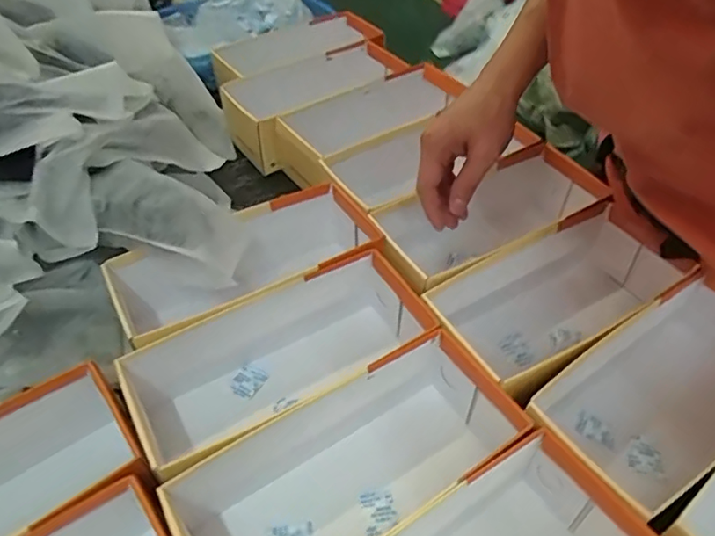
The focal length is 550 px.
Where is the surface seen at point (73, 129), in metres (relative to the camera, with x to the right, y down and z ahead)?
(-0.299, -0.146, 0.578)

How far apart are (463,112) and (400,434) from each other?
0.310 m

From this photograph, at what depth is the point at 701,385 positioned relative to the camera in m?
0.570

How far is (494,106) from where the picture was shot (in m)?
0.487

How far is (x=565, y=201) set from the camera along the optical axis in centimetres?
72.2

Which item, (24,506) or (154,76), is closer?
(24,506)

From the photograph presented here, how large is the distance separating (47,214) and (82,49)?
0.341 metres

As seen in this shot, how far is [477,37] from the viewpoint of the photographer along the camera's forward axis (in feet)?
8.341

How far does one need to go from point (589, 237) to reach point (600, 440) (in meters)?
0.253

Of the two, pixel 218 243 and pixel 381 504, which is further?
pixel 218 243

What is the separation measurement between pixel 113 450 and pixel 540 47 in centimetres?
56.6

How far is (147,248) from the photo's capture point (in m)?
0.569

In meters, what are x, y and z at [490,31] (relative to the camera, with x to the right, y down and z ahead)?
(0.601, -1.073, 2.482)

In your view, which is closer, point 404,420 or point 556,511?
point 556,511

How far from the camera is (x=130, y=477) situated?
1.355 ft

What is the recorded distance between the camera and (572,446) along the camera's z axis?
44.4cm

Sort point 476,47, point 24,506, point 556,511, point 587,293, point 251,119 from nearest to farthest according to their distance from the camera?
point 556,511, point 24,506, point 587,293, point 251,119, point 476,47

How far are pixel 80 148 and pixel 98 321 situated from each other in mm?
182

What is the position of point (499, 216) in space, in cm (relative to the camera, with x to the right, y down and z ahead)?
(19.6, -7.1, 75.3)

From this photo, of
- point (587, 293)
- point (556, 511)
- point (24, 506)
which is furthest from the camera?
point (587, 293)

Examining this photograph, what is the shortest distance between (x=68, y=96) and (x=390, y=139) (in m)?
0.396

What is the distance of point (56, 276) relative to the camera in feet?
1.958

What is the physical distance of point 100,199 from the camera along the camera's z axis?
57.3 centimetres
